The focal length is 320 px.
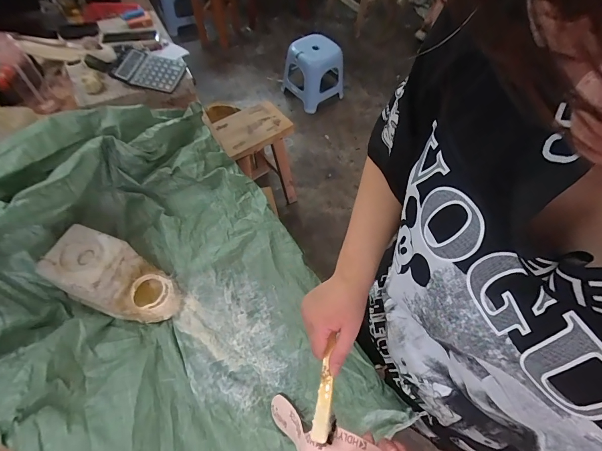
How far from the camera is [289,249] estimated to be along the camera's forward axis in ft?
2.126

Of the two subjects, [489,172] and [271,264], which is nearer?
[489,172]

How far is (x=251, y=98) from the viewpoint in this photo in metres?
1.954

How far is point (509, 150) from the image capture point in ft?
0.694

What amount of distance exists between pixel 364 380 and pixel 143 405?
35.6 centimetres

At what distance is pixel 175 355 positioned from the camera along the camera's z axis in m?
0.561

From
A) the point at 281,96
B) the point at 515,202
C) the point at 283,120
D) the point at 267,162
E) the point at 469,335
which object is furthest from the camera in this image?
the point at 281,96

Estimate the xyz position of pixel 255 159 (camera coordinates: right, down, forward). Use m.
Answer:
(-0.229, -0.332, 1.612)

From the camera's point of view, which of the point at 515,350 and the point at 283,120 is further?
the point at 283,120

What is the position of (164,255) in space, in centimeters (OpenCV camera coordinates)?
(-28.2, 6.3, 66.2)

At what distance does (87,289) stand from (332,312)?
1.277 feet

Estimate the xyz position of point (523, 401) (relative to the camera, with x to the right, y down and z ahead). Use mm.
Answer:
(159, 126, 229)

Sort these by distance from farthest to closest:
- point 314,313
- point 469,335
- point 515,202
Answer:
point 314,313, point 469,335, point 515,202

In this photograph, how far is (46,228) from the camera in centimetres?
54.9

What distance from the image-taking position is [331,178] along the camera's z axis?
1.676 metres

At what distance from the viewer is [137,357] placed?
0.536 m

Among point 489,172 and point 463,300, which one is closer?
point 489,172

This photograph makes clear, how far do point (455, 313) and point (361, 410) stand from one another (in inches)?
13.75

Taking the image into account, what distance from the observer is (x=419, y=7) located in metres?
2.214

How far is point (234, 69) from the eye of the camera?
6.794 feet

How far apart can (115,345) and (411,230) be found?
1.757ft

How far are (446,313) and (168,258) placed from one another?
1.820 ft

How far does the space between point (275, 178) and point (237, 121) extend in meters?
0.394
